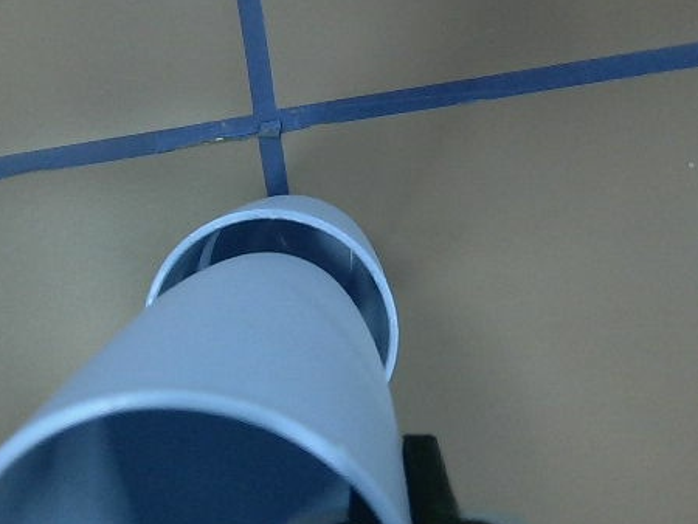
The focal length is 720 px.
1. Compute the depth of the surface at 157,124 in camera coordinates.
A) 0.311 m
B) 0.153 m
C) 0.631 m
A
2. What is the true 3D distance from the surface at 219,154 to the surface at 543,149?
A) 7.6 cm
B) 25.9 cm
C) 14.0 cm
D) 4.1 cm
C
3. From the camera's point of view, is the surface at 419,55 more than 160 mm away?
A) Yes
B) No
A
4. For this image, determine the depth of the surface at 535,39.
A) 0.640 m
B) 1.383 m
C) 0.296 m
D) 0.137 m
C
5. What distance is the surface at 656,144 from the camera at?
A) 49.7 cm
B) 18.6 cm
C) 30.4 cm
C
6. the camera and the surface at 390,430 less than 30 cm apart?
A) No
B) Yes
B
